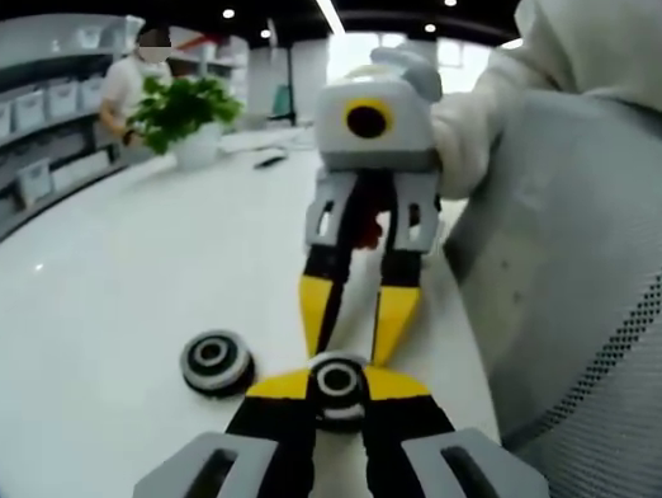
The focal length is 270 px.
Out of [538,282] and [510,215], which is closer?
[538,282]

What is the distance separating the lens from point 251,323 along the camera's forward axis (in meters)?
0.181

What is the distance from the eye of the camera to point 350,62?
411.8cm

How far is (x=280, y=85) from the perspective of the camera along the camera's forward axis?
5.747 ft

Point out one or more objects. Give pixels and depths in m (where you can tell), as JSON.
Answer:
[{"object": "person", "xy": [129, 79], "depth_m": 0.894}, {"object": "mesh chair", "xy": [605, 314]}, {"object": "potted plant", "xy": [180, 111], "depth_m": 0.587}]

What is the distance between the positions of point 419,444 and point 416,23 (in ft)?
18.473

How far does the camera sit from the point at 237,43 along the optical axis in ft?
10.924

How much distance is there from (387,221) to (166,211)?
35.5cm

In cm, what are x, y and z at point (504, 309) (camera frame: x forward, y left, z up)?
(17.8, -13.6, -4.8)

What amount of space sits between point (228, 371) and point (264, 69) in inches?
208.45

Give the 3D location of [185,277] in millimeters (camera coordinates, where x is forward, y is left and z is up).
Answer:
(229, 137, -27)

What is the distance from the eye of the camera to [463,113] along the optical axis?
210 mm

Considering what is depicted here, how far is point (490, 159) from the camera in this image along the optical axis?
0.234 m

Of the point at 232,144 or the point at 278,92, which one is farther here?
the point at 278,92

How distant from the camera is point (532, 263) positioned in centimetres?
16.2

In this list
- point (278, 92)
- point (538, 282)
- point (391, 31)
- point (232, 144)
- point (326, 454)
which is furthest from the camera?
point (391, 31)

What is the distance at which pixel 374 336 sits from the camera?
0.142m

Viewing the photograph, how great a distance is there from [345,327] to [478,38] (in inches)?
226.52
